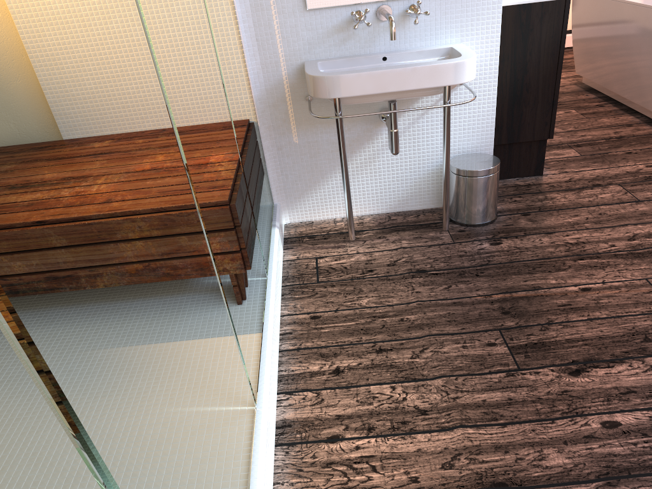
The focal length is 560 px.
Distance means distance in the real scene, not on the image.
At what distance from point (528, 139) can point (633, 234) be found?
751mm

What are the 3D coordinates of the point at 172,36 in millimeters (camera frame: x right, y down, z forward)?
(-311, -466, 1140)

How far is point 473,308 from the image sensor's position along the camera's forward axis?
2.03 metres

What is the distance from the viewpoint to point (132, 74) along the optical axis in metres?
0.86

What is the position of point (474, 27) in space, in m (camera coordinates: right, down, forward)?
(0.61, -0.98, 2.31)

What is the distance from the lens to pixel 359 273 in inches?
91.2

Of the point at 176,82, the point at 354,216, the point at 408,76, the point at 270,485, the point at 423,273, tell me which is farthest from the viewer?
the point at 354,216

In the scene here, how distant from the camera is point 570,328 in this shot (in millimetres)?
1885

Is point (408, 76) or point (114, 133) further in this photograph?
point (408, 76)

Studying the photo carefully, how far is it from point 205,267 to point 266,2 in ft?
4.93

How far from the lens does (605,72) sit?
3.86 meters

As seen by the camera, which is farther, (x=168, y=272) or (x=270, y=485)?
(x=270, y=485)

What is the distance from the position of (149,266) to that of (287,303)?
1.38 m

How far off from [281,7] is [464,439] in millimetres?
1751

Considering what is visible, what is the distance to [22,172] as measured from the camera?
0.51 metres

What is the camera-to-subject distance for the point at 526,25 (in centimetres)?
255

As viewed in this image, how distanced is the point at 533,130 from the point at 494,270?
3.23 ft

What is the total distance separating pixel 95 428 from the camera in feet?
1.94

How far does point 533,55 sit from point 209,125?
1859 millimetres

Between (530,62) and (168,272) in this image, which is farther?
(530,62)

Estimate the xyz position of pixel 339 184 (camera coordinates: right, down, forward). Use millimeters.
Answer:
(62, -392, 2674)

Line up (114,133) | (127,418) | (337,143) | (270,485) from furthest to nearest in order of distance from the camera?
(337,143) → (270,485) → (114,133) → (127,418)

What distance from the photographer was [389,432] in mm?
1595
